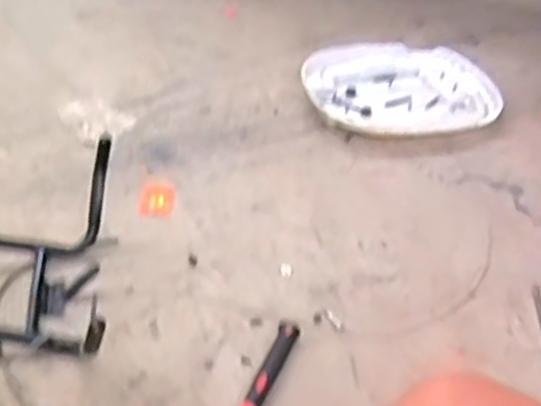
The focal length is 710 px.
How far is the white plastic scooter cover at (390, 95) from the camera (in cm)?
135.4
